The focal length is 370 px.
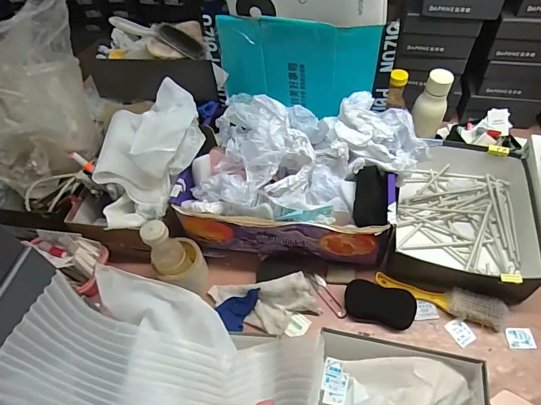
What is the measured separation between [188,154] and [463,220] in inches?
23.03

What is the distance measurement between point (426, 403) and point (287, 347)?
8.27 inches

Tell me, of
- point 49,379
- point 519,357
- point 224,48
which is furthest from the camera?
point 224,48

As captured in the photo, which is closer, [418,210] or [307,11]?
[307,11]

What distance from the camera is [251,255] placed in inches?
30.07

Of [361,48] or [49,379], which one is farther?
[361,48]

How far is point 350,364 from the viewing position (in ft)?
1.759

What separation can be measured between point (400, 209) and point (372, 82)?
11.05 inches

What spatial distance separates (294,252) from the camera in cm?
72.5

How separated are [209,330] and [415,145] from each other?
0.483 m

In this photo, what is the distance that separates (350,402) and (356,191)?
0.342 metres

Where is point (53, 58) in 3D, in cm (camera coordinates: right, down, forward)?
(-43.9, -29.4, 79.0)

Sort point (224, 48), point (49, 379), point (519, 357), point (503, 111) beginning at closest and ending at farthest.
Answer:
point (49, 379) < point (519, 357) < point (224, 48) < point (503, 111)

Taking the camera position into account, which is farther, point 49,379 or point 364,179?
point 364,179

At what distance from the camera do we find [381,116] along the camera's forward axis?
691mm

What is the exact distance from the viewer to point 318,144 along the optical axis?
725 mm

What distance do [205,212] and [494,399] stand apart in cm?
54.5

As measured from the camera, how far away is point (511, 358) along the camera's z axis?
59.4 cm

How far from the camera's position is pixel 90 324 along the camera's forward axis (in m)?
0.490

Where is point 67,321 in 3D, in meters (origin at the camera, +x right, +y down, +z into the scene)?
(-0.239, 0.142, 0.460)

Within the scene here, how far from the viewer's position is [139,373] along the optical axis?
504 mm

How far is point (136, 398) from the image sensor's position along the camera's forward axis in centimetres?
49.1

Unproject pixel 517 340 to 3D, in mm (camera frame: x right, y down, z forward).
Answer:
(431, 241, 609)
